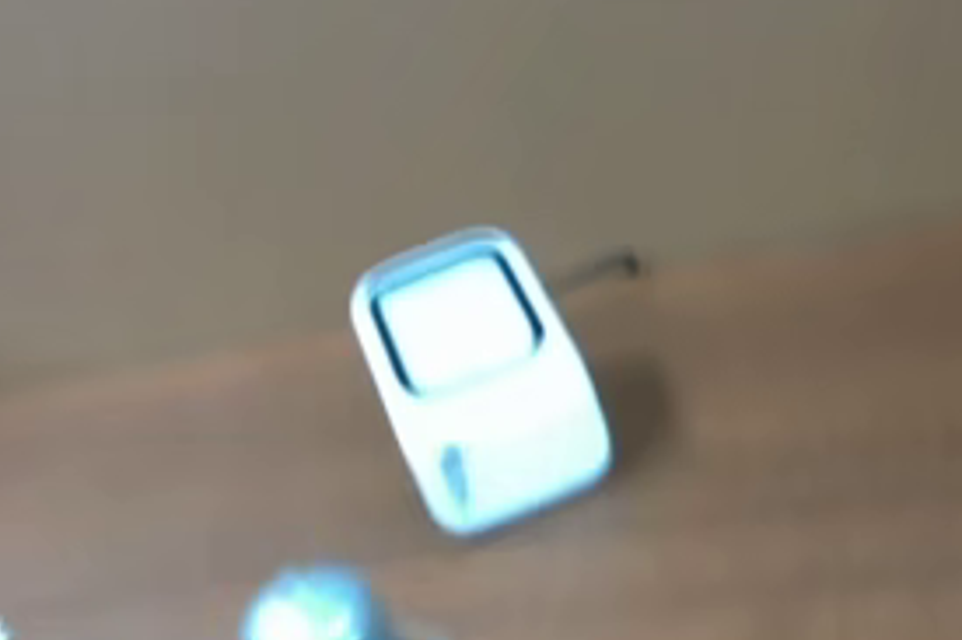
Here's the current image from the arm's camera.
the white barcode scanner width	3.5 inches
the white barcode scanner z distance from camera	20.5 inches
